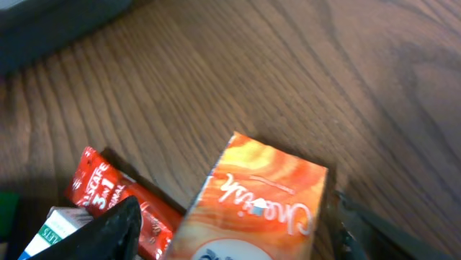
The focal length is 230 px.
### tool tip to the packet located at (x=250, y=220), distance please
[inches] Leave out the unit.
0.4

